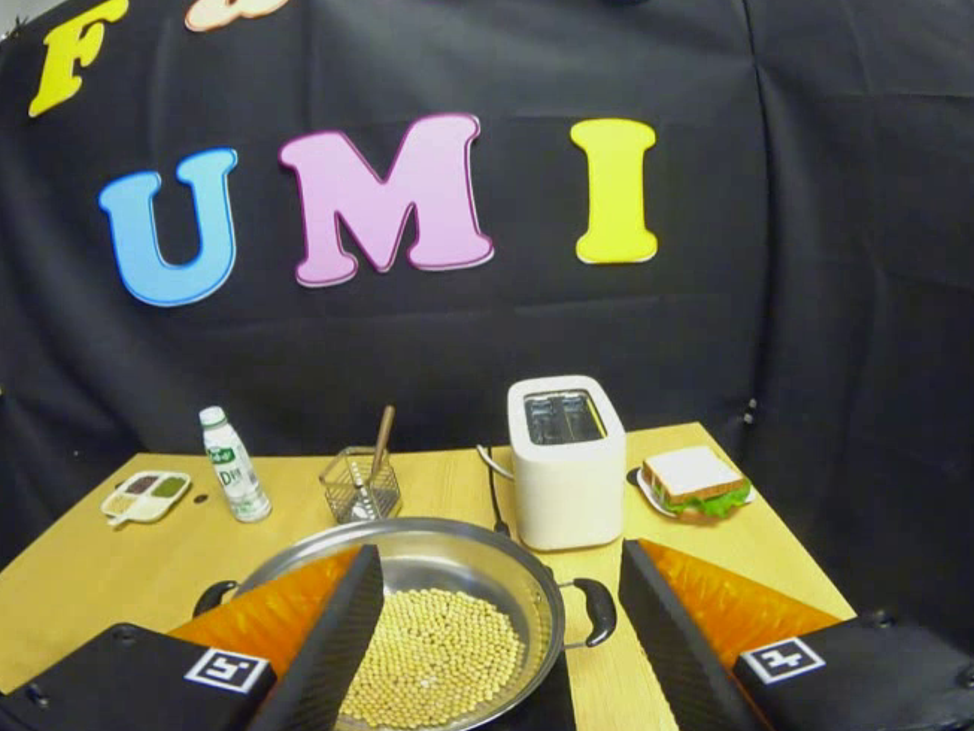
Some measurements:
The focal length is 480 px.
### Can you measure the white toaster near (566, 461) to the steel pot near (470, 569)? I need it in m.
0.162 m

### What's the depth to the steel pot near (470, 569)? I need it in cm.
42.5 cm

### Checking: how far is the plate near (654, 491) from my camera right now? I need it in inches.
24.0 in

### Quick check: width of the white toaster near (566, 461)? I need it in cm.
12.2 cm

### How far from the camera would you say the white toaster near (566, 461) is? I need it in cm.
49.1 cm

